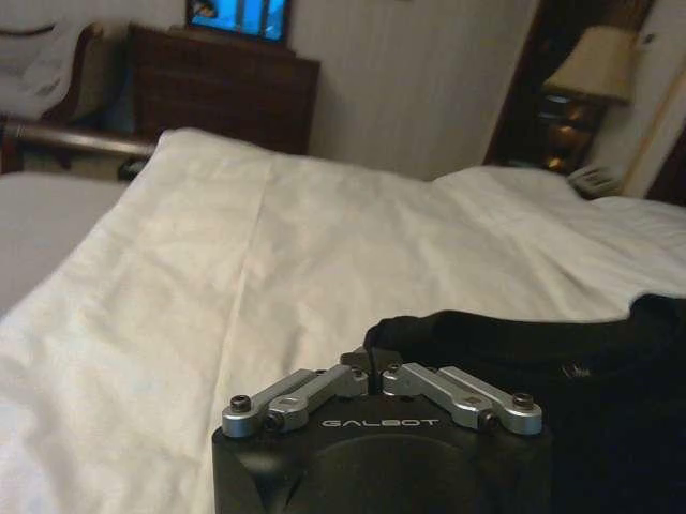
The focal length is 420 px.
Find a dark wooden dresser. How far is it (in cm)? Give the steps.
Location: (226, 90)
Opposite edges: (133, 80), (315, 97)
Apparent size = sqrt((315 - 133)^2 + (97 - 80)^2) = 183 px
Real size ≈ 112.5 cm
Depth = focal length * real size / apparent size = 420 * 112.5 / 183 = 258.2 cm
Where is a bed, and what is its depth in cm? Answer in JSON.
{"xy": [215, 269], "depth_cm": 73.6}
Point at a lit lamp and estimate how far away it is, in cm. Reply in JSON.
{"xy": [595, 64], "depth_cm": 203.8}
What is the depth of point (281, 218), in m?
0.992
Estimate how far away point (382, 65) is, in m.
3.164
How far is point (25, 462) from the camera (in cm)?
38.6
